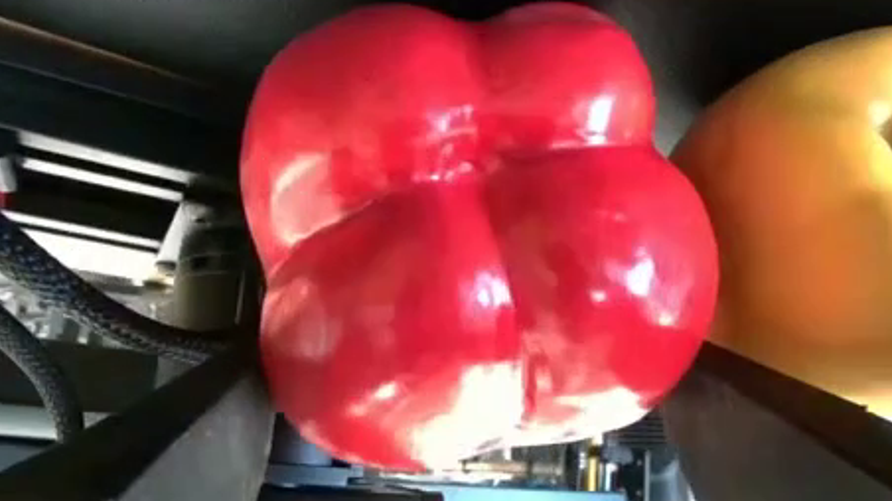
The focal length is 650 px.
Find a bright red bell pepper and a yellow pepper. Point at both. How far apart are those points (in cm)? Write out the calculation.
Bright red bell pepper: pixel (480, 229), depth ≈ 7.9 cm
Yellow pepper: pixel (853, 162), depth ≈ 9.1 cm
Offset across the image ≈ 5.6 cm
Depth offset = 9.1 - 7.9 = 1.2 cm
Distance = √(offset across the image² + depth offset²) = √(5.6² + 1.2²) = 5.7 cm
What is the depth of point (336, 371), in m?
0.079
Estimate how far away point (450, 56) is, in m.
0.080
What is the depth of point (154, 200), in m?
0.154
